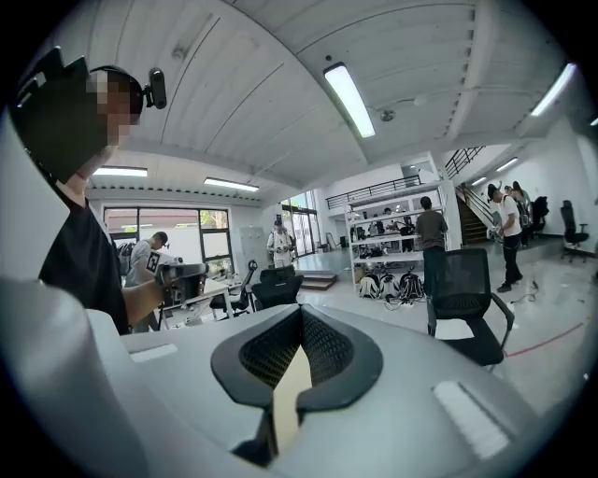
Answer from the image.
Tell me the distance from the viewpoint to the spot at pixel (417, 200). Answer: 6.65 m
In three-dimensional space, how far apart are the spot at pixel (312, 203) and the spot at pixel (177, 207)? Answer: 4.92 m
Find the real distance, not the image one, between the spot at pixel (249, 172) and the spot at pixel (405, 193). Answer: 3.23 m
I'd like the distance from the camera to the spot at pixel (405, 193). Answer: 2.42 m
